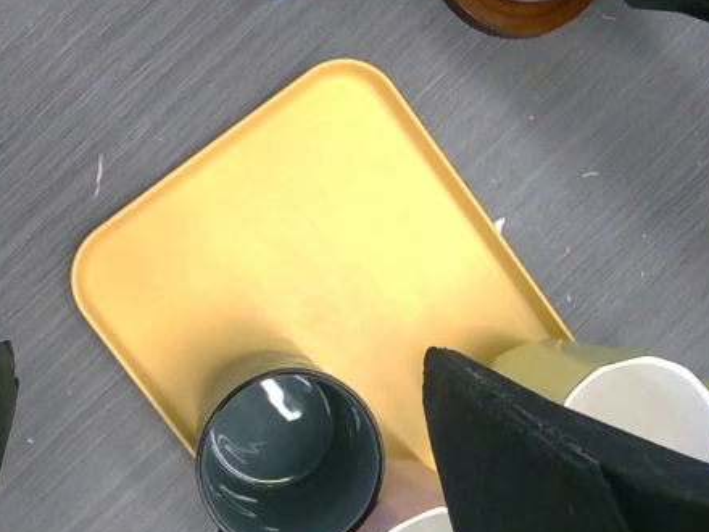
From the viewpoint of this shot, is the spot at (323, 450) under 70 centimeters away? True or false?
True
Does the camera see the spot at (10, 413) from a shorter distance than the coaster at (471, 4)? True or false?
True
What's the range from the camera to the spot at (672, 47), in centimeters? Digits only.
46.8
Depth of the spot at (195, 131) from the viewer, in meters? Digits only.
0.400
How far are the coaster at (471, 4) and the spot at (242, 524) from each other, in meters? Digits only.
0.317
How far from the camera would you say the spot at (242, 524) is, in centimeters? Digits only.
33.9
